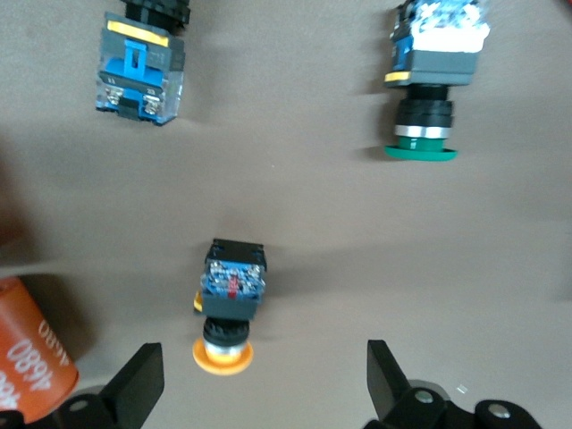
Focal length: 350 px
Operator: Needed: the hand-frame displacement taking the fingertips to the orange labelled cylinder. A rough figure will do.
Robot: Left by 14 cm, down by 3 cm, forward by 4 cm.
